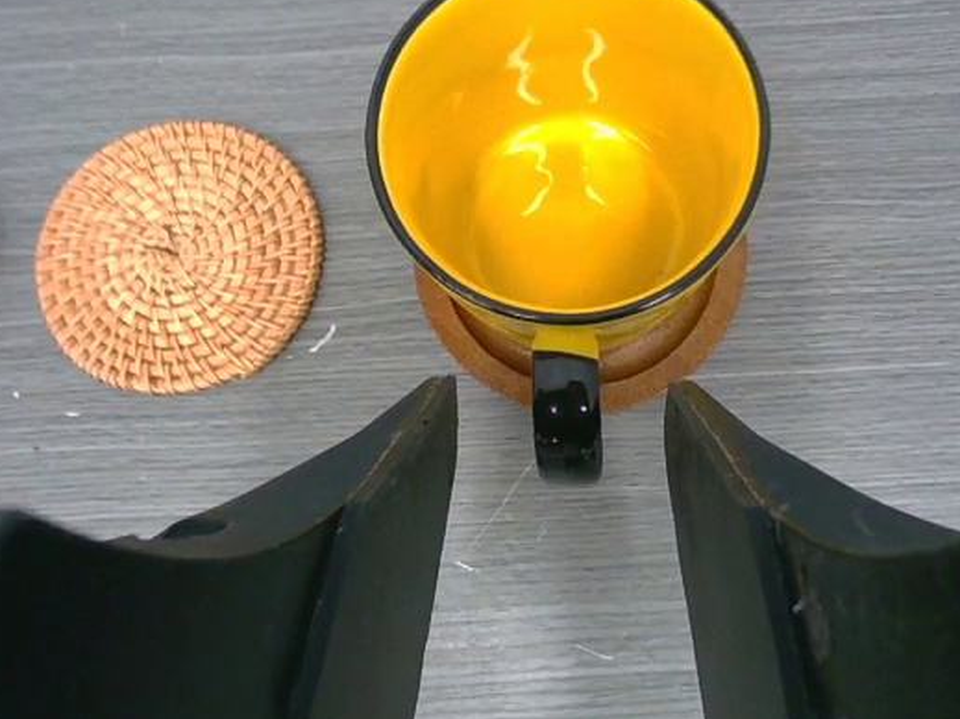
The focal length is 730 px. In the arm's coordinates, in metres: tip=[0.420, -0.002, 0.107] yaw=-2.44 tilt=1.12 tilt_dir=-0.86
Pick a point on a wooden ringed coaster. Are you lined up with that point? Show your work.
Wooden ringed coaster: at (639, 372)
Where the gripper would land, going straight down: (559, 397)
Offset right in the picture ≈ 0.023 m
Offset up in the picture ≈ 0.017 m
Picture right, in the arm's axes = (cos(yaw), sin(yaw)) = (cos(-2.44), sin(-2.44)) = (-0.764, -0.645)
Picture up, in the arm's axes = (-sin(yaw), cos(yaw)) = (0.645, -0.764)
Move = offset right × picture right + offset up × picture up = 0.023 × (-0.764, -0.645) + 0.017 × (0.645, -0.764) = (-0.007, -0.028) m
Target = tip + move = (0.420, -0.002) + (-0.007, -0.028) = (0.413, -0.030) m
Length of the move = √((-0.007)² + (-0.028)²) = 0.029 m
Lined up (within 0.02 m)? 0.029 ≥ 0.02, so no
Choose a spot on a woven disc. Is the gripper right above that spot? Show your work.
Woven disc: at (182, 243)
Where the gripper would land, going straight down: (559, 397)
Offset right in the picture ≈ -0.132 m
Offset up in the picture ≈ 0.062 m
Picture right, in the arm's axes = (cos(yaw), sin(yaw)) = (cos(-2.44), sin(-2.44)) = (-0.764, -0.645)
Picture up, in the arm's axes = (-sin(yaw), cos(yaw)) = (0.645, -0.764)
Move = offset right × picture right + offset up × picture up = -0.132 × (-0.764, -0.645) + 0.062 × (0.645, -0.764) = (0.141, 0.038) m
Target = tip + move = (0.420, -0.002) + (0.141, 0.038) = (0.561, 0.036) m
Length of the move = √(0.141² + 0.038²) = 0.146 m
Lined up (within 0.02 m)? 0.146 ≥ 0.02, so no
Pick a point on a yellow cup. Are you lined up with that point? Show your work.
Yellow cup: at (568, 119)
Where the gripper would land, going straight down: (559, 397)
Offset right in the picture ≈ 0.001 m
Offset up in the picture ≈ 0.088 m
Picture right, in the arm's axes = (cos(yaw), sin(yaw)) = (cos(-2.44), sin(-2.44)) = (-0.764, -0.645)
Picture up, in the arm's axes = (-sin(yaw), cos(yaw)) = (0.645, -0.764)
Move = offset right × picture right + offset up × picture up = 0.001 × (-0.764, -0.645) + 0.088 × (0.645, -0.764) = (0.056, -0.068) m
Target = tip + move = (0.420, -0.002) + (0.056, -0.068) = (0.476, -0.070) m
Length of the move = √(0.056² + (-0.068)²) = 0.088 m
Lined up (within 0.02 m)? 0.088 ≥ 0.02, so no
